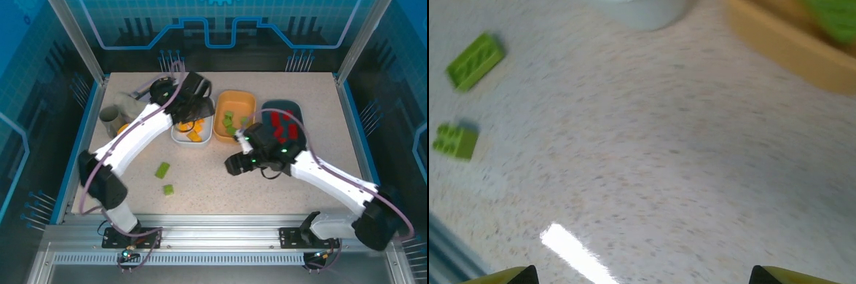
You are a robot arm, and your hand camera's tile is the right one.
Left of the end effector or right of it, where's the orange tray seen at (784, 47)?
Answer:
right
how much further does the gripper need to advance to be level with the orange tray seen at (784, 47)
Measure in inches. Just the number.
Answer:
5.4
